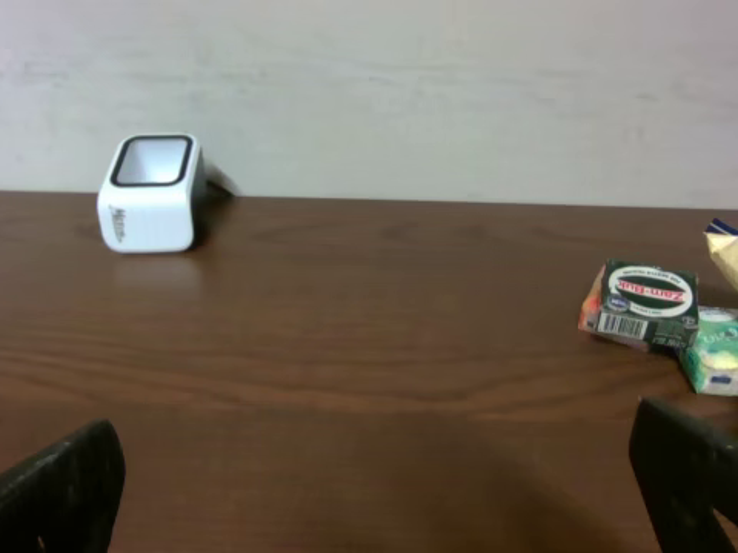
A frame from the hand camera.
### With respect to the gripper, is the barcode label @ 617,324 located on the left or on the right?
right

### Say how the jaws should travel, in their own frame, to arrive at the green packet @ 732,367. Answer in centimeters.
right by 24 cm, down by 12 cm, forward by 20 cm

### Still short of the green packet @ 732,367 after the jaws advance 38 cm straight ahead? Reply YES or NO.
NO

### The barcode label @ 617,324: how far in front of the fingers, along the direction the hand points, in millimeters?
247 mm

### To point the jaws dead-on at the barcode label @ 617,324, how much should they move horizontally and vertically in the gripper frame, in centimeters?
right by 18 cm, down by 11 cm

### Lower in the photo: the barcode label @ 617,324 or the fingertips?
the fingertips

